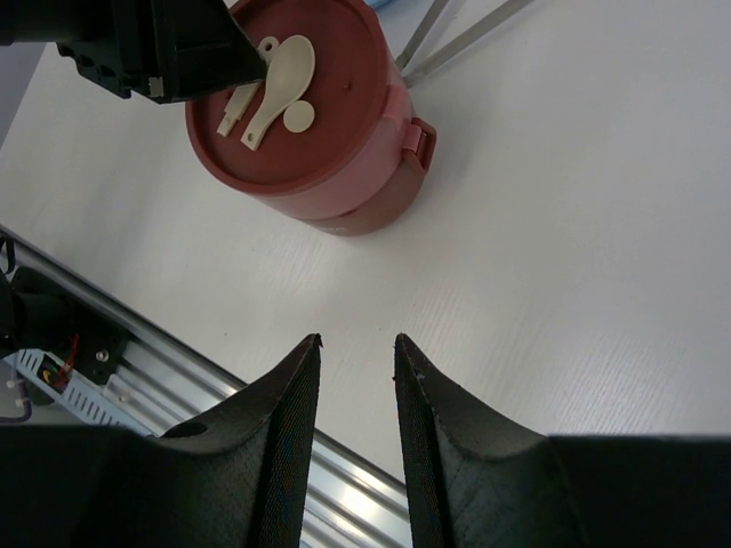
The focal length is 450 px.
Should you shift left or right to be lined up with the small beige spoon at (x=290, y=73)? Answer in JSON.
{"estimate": "left"}
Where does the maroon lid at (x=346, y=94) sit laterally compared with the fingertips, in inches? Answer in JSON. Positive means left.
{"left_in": 0.3}
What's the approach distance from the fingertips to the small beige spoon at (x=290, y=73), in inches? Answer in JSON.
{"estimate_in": 7.8}
